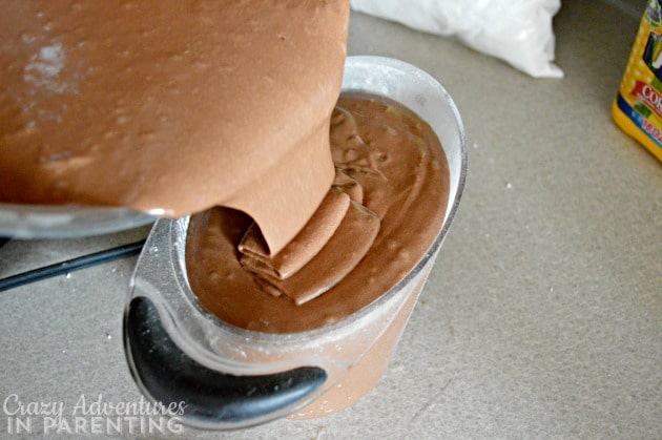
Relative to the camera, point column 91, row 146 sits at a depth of 34.3 cm.
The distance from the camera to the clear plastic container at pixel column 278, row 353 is 41.1 cm.
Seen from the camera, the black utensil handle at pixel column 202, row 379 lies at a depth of 39.1 cm.
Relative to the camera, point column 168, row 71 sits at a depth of 35.8 cm.
